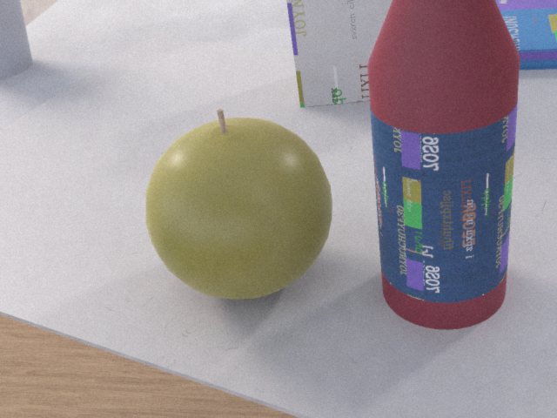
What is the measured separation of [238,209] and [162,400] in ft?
3.994

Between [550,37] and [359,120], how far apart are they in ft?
0.497

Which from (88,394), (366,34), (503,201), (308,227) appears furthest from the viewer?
(88,394)

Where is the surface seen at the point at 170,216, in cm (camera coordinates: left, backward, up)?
(4.4, -28.6, -0.3)

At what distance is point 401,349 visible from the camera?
28.6 cm

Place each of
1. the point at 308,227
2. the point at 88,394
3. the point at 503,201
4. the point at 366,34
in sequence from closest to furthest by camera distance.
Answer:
the point at 503,201
the point at 308,227
the point at 366,34
the point at 88,394

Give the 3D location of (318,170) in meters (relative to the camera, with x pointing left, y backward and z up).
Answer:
(-0.017, -0.301, 0.017)

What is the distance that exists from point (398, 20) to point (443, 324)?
0.126 m

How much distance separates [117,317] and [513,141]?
0.621ft

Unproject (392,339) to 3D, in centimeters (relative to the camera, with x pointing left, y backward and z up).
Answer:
(-4.7, -29.1, -5.4)

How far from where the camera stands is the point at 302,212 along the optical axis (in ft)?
0.938

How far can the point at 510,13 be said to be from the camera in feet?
1.738

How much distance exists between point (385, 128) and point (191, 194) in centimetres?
8.1

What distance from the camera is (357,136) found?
43.6 centimetres

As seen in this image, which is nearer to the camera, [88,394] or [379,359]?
[379,359]

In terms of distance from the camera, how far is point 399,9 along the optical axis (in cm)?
23.6

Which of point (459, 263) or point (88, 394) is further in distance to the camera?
point (88, 394)

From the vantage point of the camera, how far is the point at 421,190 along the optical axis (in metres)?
0.256

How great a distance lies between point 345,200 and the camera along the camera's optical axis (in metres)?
0.379

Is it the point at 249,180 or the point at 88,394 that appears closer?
the point at 249,180

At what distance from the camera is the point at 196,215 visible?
27.9 centimetres

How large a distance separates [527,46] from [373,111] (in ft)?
0.875

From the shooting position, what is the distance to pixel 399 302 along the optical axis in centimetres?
29.7
